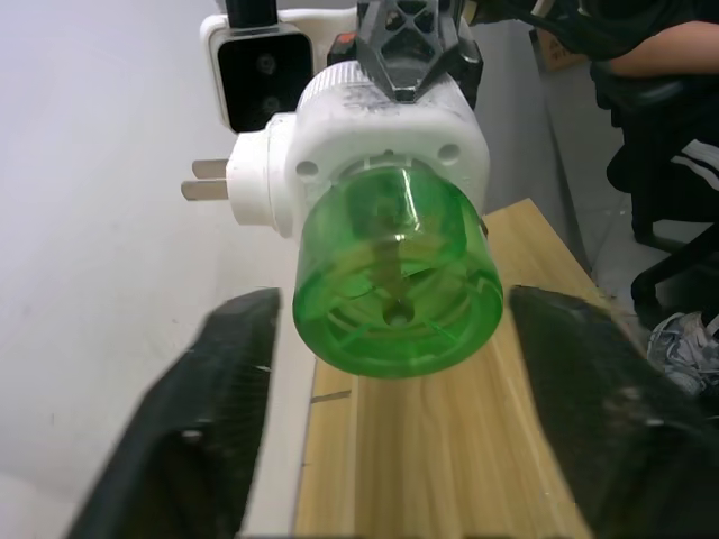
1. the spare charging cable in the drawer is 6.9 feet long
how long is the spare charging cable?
6.9 feet
2. Tell me the distance from the viewpoint to the spot at (x=394, y=285). Use a full sentence.
The estimated depth of the spot at (x=394, y=285) from the camera is 0.089 m.
3. What depth does the camera see the spot at pixel (x=625, y=482) at? Use a full sentence.
The spot at pixel (x=625, y=482) lies at roughly 0.062 m from the camera.
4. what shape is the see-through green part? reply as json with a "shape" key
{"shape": "cylinder"}
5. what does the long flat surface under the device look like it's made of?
it looks like it's made of wood.
6. Work out how far the spot at pixel (x=224, y=499) is from the camera's viewpoint. Use a full sentence.
The spot at pixel (x=224, y=499) sits 0.065 m from the camera.
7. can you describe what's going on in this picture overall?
a white plug-in device with a translucent green part is in the middle of the view, above a wooden surface next to a pale wall. dark gripper fingers show at the bottom on both sides, and another dark gripper-like thing is at the top. off to the right there's someone's arm, part of a black chair and a shoe.
8. Using depth, how far is the spot at pixel (x=364, y=204) from the spot at (x=394, y=285)? Use a full sentence.
The Euclidean distance from the spot at pixel (x=364, y=204) to the spot at (x=394, y=285) measures 0.019 m.
